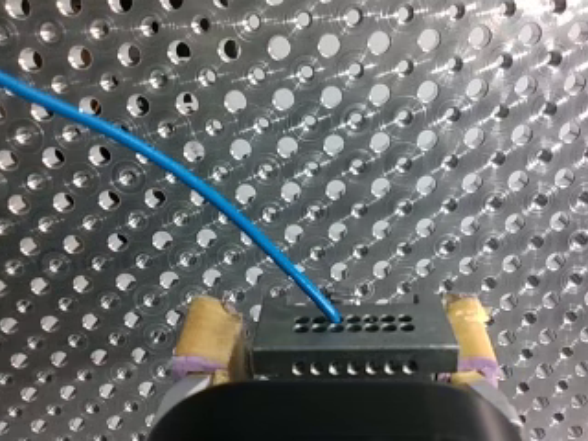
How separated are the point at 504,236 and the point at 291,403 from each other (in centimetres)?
20.8

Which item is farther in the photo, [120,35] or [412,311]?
[120,35]

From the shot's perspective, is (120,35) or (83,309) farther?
(83,309)

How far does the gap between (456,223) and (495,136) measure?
0.143 ft

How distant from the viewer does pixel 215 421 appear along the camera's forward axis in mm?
82

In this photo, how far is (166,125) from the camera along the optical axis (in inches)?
9.82

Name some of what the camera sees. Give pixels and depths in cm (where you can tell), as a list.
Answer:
- blue cable (168, 168)
- black connector (346, 348): 9.9 cm

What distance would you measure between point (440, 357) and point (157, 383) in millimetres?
218

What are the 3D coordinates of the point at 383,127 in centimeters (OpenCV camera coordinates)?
(4.0, -4.2, 24.6)

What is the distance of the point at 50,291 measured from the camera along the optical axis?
27.1 centimetres

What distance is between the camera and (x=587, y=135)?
0.797 feet

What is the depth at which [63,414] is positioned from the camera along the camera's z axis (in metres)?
0.293

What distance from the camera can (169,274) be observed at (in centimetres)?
27.2

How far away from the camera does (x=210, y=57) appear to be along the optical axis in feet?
0.785

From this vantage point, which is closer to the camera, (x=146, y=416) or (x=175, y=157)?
(x=175, y=157)

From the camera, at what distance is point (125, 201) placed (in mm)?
257

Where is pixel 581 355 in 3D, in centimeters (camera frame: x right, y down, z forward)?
(15.0, 7.1, 28.0)

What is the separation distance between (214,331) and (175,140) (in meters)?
0.157
